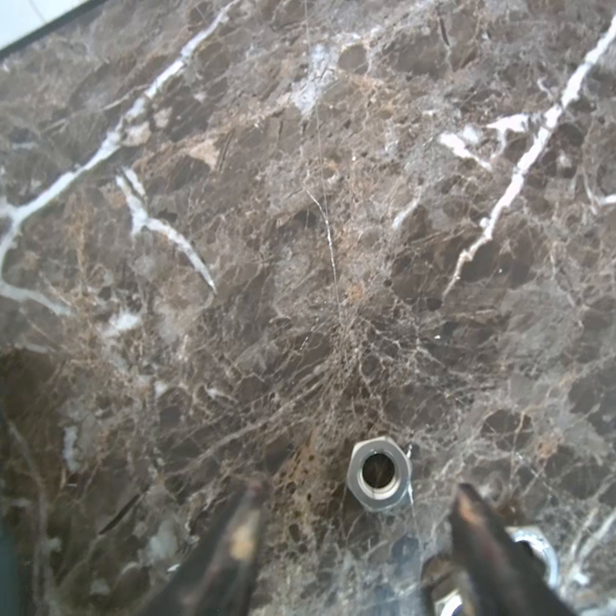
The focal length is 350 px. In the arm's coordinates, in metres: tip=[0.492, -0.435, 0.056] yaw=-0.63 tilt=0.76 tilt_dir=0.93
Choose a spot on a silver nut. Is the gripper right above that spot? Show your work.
Silver nut: pixel (382, 495)
Spot straight below the gripper: (356, 479)
Gap right in the picture ≈ 0.010 m
Gap up in the picture ≈ -0.005 m
Picture right, in the arm's axes = (cos(yaw), sin(yaw)) = (cos(-0.63), sin(-0.63)) = (0.808, -0.589)
Picture up, in the arm's axes = (-sin(yaw), cos(yaw)) = (0.589, 0.808)
Move = gap right × picture right + gap up × picture up = 0.010 × (0.808, -0.589) + (-0.005) × (0.589, 0.808) = (0.005, -0.010) m
Goal = tip + move = (0.492, -0.435) + (0.005, -0.010) = (0.497, -0.445) m
Distance to move = √(0.005² + (-0.010)²) = 0.011 m
Lined up (within 0.02 m)? 0.011 < 0.02, so yes
